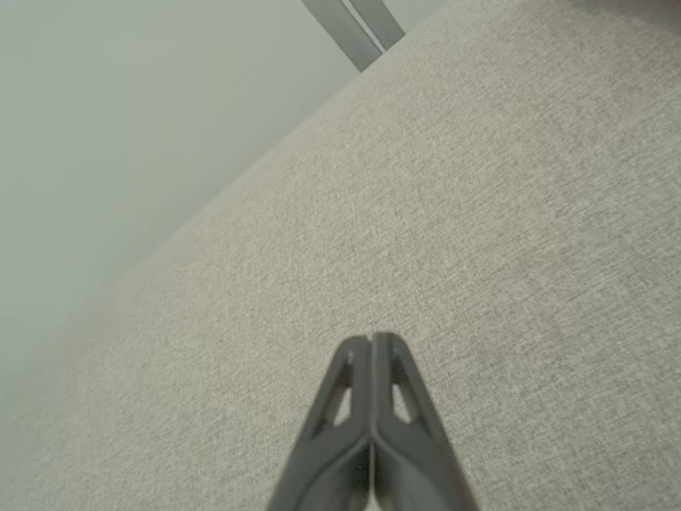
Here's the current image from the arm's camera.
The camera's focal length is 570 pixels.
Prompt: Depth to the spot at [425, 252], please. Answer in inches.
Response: roughly 9.7 in

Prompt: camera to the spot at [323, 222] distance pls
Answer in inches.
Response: roughly 12.6 in

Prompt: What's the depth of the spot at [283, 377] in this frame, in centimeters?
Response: roughly 26.1 cm

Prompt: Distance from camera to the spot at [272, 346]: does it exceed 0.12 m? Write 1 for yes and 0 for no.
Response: 1

